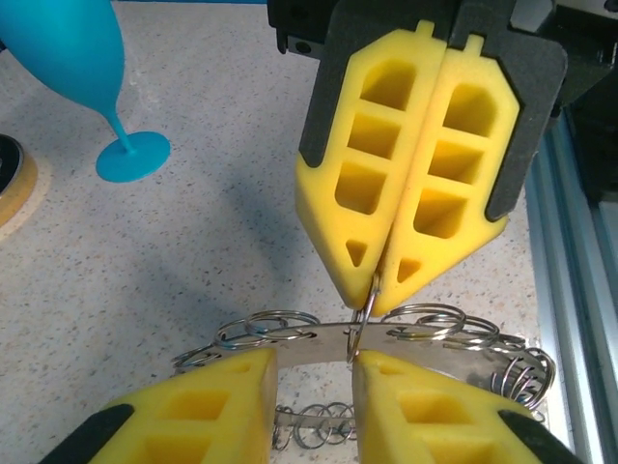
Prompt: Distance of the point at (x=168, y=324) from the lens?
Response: That's 26.1 cm.

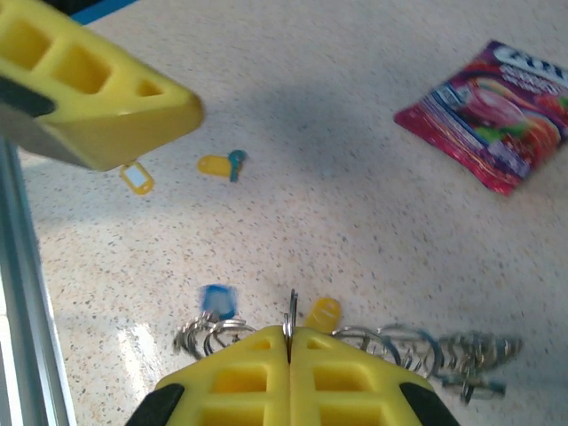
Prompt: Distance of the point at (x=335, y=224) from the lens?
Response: That's 30.9 cm.

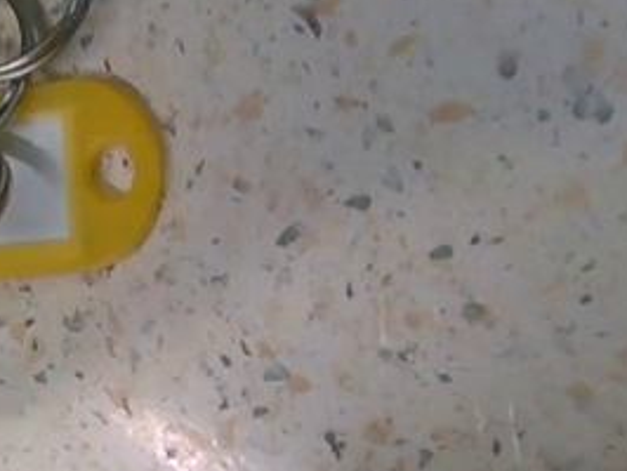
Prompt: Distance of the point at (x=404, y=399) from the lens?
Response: That's 9.2 cm.

